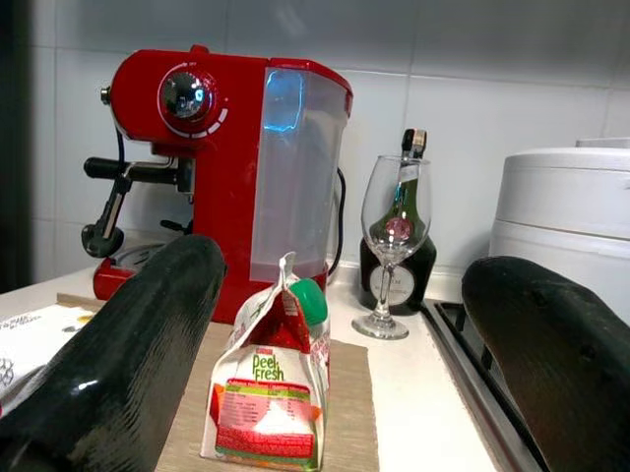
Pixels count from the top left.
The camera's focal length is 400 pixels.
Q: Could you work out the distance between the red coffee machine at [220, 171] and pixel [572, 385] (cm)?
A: about 37.0cm
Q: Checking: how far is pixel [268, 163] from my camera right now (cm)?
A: about 39.5cm
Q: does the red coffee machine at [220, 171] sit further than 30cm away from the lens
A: yes
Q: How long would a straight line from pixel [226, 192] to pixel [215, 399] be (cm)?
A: about 23.2cm
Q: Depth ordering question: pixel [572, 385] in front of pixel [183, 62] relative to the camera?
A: yes
